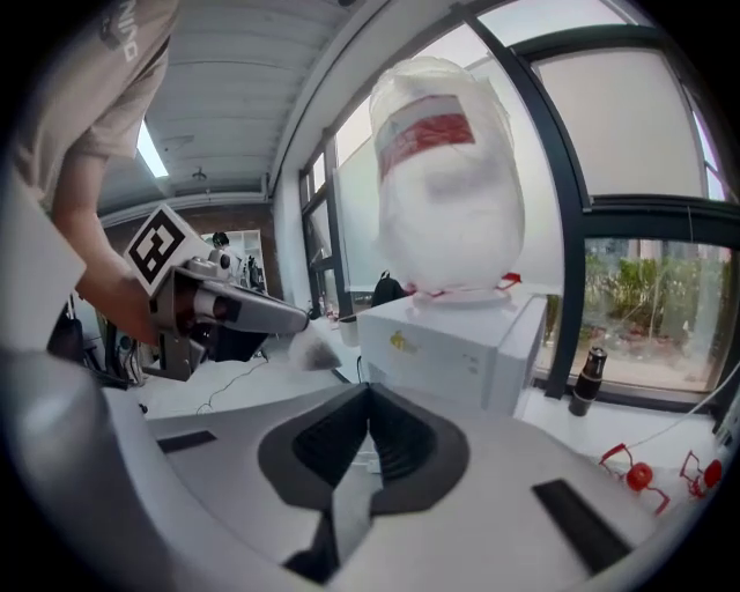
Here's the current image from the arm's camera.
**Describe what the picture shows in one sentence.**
A person in a short-sleeved top holds a gripper device with a square black-and-white marker near a white box topped by a bulky, plastic-wrapped object, in a room with dark-framed windows.

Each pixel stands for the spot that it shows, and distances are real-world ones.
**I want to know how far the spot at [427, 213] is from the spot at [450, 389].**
Approximately 22.7 centimeters.

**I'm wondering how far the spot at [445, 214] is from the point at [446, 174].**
5.3 centimeters

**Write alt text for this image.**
Fisheye view over a gripper's jaws toward a white box with a large plastic-wrapped object on it, beside tall windows.

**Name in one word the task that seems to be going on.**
Manipulation

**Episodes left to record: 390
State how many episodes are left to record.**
390 episodes

